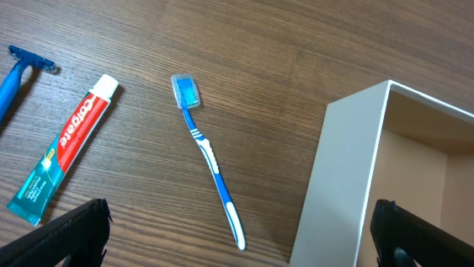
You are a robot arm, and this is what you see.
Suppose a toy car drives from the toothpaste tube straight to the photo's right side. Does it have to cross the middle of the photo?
yes

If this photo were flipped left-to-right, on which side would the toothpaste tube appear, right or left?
right

